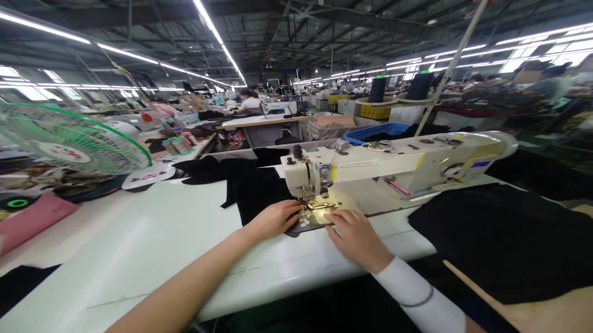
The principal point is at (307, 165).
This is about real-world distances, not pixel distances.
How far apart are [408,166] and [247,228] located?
0.396m

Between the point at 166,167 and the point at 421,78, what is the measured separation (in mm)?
1229

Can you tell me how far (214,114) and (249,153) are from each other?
2054 mm

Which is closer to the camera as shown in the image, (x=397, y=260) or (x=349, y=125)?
(x=397, y=260)

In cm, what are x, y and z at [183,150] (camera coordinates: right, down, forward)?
(-86.7, -14.3, 100.7)

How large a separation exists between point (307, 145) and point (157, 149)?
48.29 inches

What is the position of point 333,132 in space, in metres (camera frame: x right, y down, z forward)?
(0.259, -0.433, 1.396)

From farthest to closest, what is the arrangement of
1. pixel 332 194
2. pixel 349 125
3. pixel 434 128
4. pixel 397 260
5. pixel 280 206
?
pixel 349 125 → pixel 434 128 → pixel 332 194 → pixel 280 206 → pixel 397 260

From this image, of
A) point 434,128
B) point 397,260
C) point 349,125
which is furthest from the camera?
point 349,125

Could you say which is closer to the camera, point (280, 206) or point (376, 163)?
point (376, 163)

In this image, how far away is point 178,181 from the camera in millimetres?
573

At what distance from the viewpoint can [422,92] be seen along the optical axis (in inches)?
20.35

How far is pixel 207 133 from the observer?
1359 mm

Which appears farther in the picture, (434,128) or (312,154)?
(434,128)

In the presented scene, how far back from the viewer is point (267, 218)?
32.9 cm

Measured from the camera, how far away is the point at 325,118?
1759mm

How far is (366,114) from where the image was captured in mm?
4783

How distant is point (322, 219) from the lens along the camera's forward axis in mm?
385

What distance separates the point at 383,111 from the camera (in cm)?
413.5

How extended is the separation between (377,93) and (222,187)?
28.35 inches

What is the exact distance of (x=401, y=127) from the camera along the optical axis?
55.09 inches

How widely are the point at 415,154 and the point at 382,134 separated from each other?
1.296 m

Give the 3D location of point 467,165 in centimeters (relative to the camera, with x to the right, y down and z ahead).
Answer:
(42.0, -0.2, 37.5)
